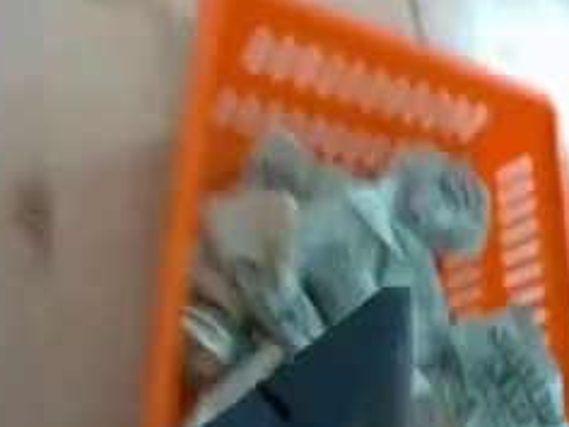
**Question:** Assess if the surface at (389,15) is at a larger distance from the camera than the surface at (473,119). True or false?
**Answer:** true

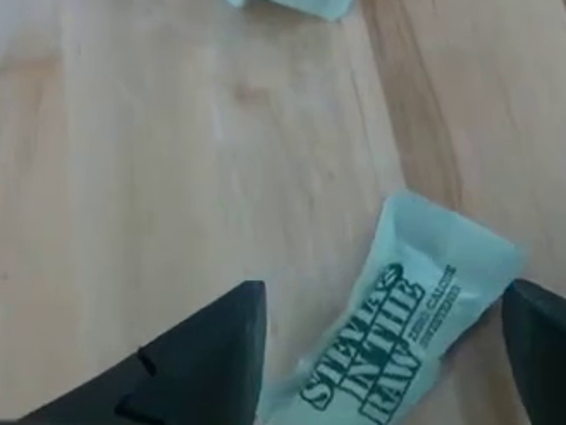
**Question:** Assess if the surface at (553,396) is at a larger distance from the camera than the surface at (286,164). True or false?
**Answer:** false

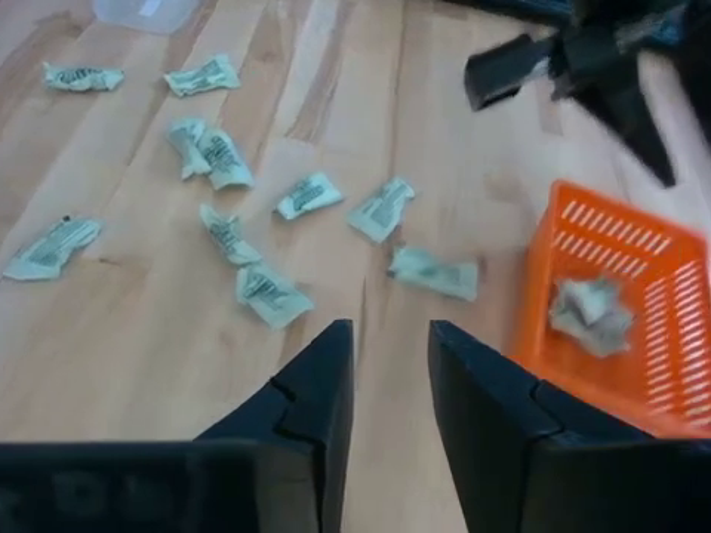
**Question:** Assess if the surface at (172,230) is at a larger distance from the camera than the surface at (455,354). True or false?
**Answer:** true

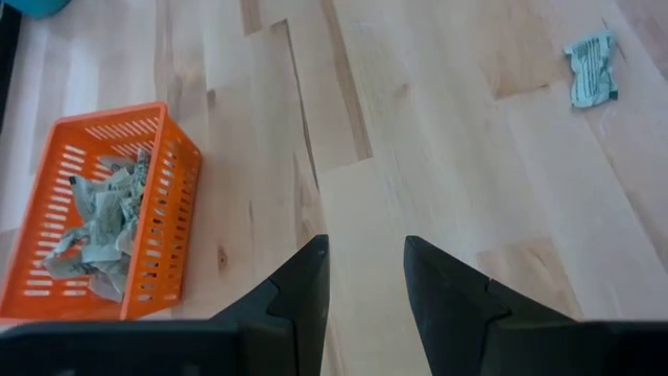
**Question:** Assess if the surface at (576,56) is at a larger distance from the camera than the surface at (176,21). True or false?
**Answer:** false

